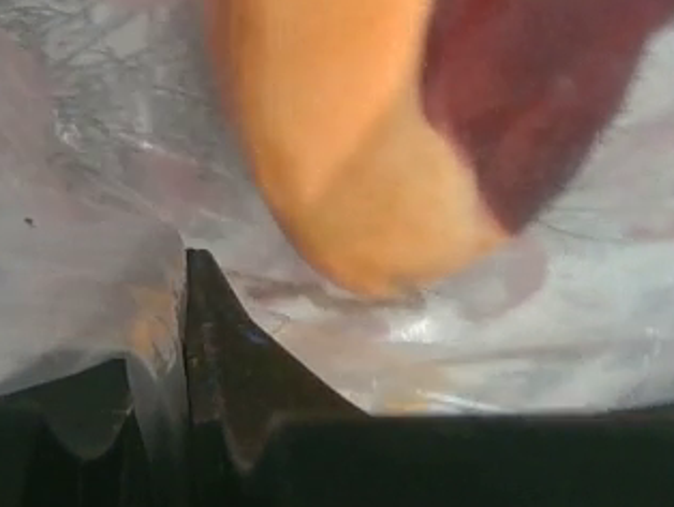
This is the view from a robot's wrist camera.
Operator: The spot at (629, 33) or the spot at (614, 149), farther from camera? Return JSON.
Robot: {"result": "spot at (614, 149)"}
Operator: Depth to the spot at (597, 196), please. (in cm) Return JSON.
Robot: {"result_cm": 20.5}
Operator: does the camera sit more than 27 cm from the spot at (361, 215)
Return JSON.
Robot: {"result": false}
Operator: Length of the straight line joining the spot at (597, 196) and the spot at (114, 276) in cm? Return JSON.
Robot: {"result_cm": 11.1}
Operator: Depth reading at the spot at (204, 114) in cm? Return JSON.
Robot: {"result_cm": 15.6}
